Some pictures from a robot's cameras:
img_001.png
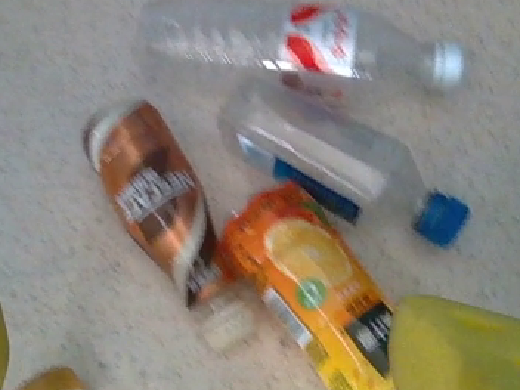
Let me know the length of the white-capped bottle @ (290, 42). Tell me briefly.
9.0 in, roughly.

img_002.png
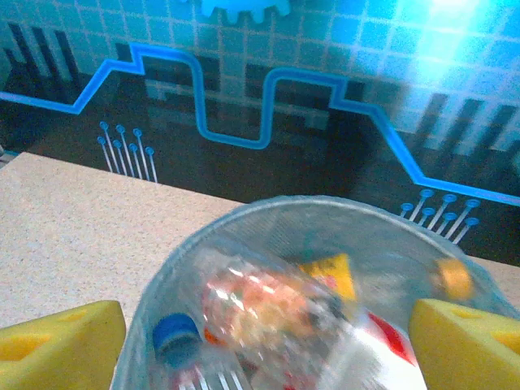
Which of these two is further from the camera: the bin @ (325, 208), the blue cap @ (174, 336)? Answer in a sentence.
The bin sits farther back.

